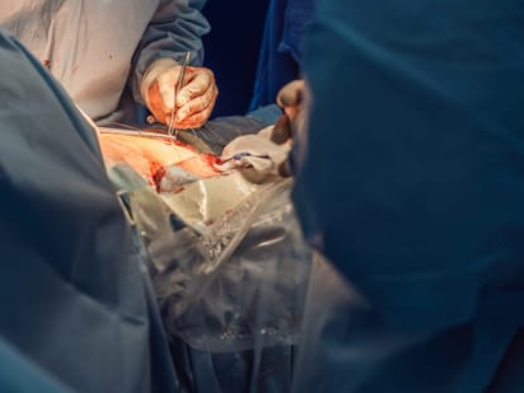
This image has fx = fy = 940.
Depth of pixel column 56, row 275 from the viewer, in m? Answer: 0.875 meters
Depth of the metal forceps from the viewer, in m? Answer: 1.397 meters
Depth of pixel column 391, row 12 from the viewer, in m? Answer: 0.736 meters
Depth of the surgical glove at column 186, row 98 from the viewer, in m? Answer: 1.392 meters
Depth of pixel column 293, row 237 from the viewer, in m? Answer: 0.962 meters
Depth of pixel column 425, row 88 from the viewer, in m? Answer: 0.730 meters
